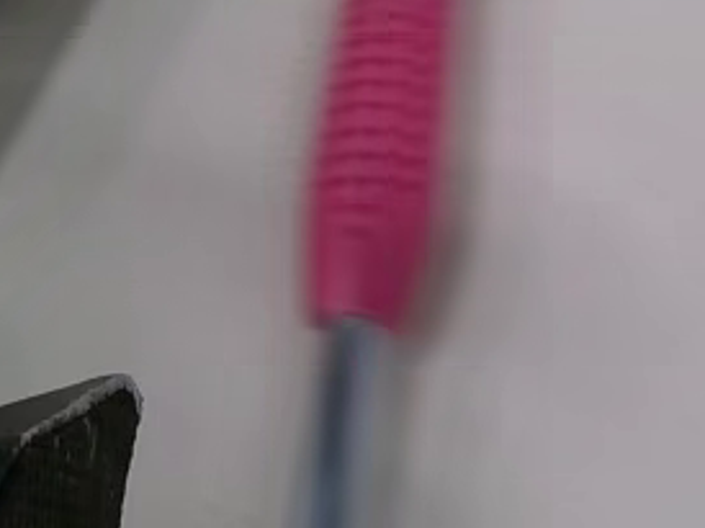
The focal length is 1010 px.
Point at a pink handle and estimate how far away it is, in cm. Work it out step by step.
Position in the image: (384, 91)
Opposite edges: (331, 70), (443, 84)
Size in the image = √((443 − 331)² + (84 − 70)²) = 113 px
Physical size ≈ 2.0 cm
Distance from the camera = focal length × physical size / size in the image = 1010 × 2.0 / 113 = 17.9 cm
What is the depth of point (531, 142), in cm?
17.7
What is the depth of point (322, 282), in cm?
16.0
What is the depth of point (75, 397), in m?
0.089
